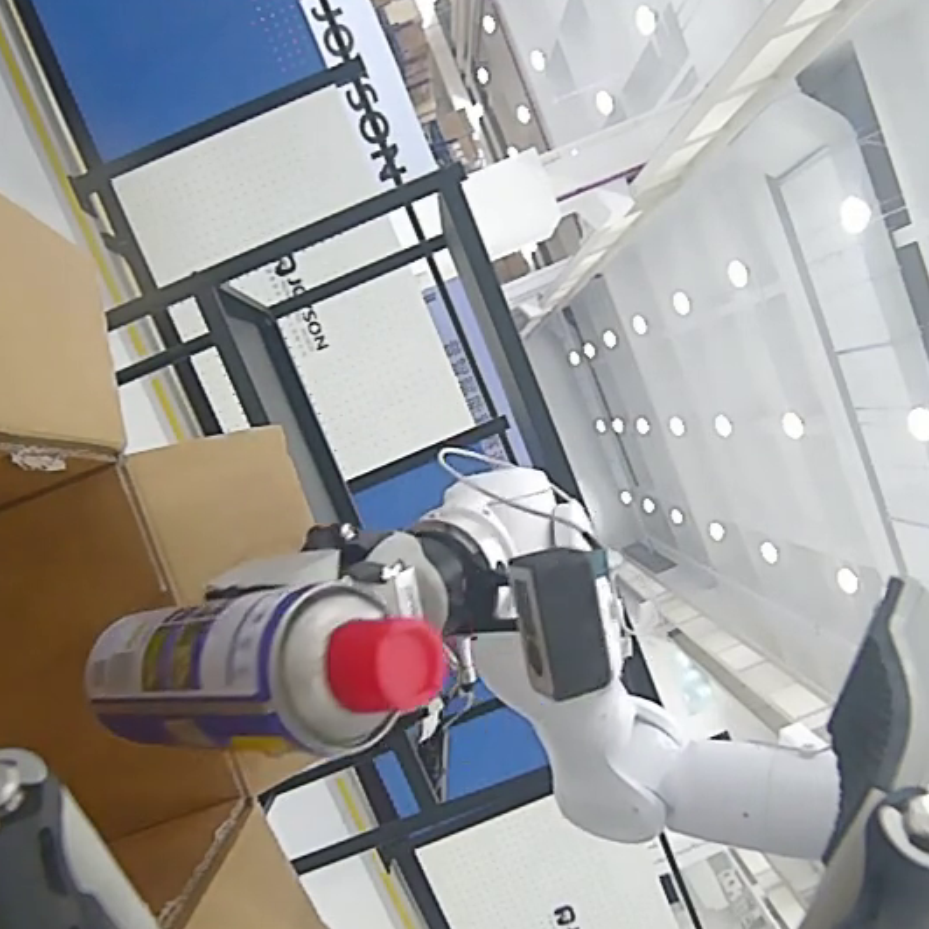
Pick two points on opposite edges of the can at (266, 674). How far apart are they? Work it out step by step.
Real size ≈ 5.8 cm
Endpoints: (266, 590), (266, 751)
Size in pixels = 751 − 590 = 161 px
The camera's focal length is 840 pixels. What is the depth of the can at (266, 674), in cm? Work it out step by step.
Depth = focal length × real size / size in pixels = 840 × 5.8 / 161 = 30.3 cm
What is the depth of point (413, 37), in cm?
597.6
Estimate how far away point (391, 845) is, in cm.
116.5
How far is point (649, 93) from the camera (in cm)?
581.6
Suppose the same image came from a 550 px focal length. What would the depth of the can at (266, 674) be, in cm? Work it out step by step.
Depth = focal length × real size / size in pixels = 550 × 5.8 / 161 = 19.8 cm
